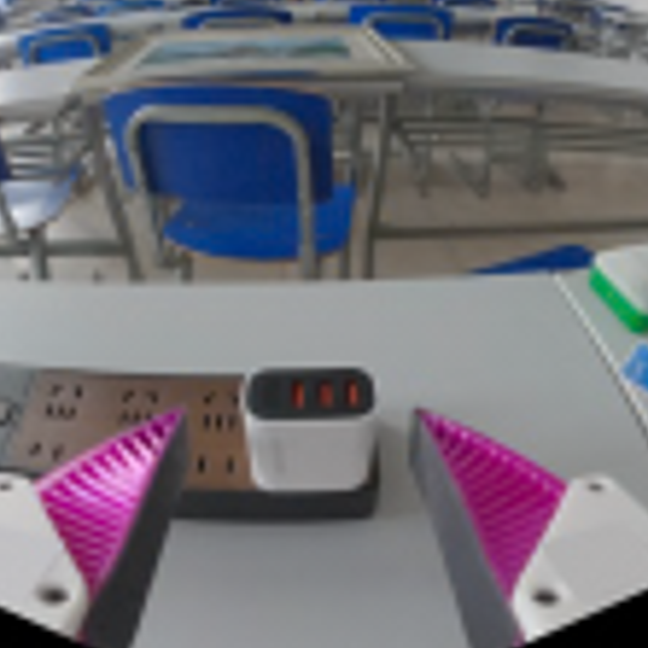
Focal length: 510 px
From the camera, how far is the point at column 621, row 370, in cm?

Maybe 30.0 cm.

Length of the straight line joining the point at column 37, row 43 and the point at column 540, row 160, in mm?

They're about 2228 mm apart.

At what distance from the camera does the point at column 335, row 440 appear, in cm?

It's about 19.0 cm away.

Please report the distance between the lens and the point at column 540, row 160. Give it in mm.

Maybe 2164 mm.

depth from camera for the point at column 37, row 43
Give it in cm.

Roughly 146.2 cm.

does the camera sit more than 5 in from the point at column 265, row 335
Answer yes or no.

Yes

